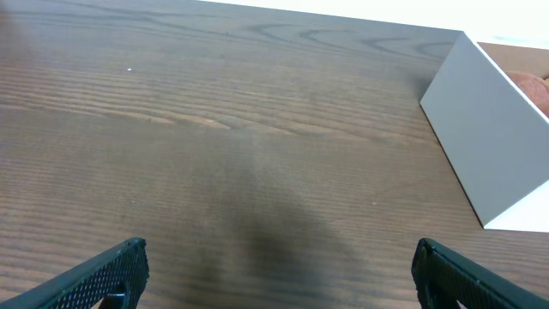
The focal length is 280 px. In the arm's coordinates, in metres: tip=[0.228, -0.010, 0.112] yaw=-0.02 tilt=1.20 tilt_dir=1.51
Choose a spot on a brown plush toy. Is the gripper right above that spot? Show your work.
Brown plush toy: pixel (533, 85)
Where the gripper would land: below the image
Offset right in the image ≈ 0.237 m
Offset up in the image ≈ 0.180 m
Image right, in the arm's axes = (cos(yaw), sin(yaw)) = (cos(-0.02), sin(-0.02)) = (1.000, -0.020)
Image up, in the arm's axes = (-sin(yaw), cos(yaw)) = (0.020, 1.000)
Move = offset right * image right + offset up * image up = 0.237 * (1.000, -0.020) + 0.180 * (0.020, 1.000) = (0.241, 0.175) m
Goal = tip + move = (0.228, -0.010) + (0.241, 0.175) = (0.469, 0.165) m
Length of the move = sqrt(0.241^2 + 0.175^2) = 0.298 m
Lined up (within 0.02 m)? 0.298 >= 0.02, so no
